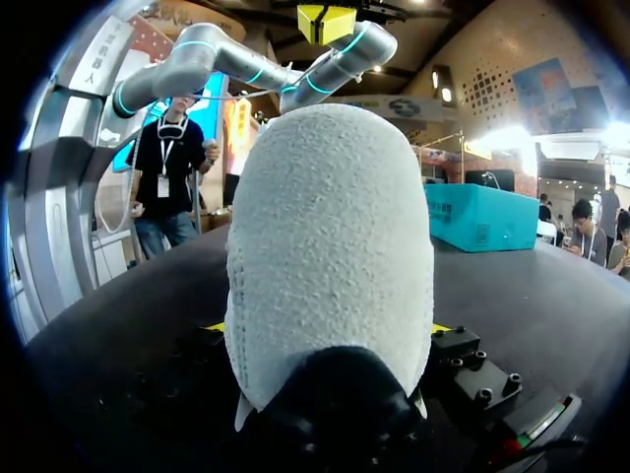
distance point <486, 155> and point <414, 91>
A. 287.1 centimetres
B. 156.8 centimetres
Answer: A
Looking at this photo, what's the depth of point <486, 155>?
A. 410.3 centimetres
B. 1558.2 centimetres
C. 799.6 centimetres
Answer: A
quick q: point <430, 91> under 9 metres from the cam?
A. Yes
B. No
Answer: A
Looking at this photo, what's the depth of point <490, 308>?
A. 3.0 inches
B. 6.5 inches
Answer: B
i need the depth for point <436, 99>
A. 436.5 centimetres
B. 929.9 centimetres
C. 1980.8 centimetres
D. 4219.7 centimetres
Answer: A
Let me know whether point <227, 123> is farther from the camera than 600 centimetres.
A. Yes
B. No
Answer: B
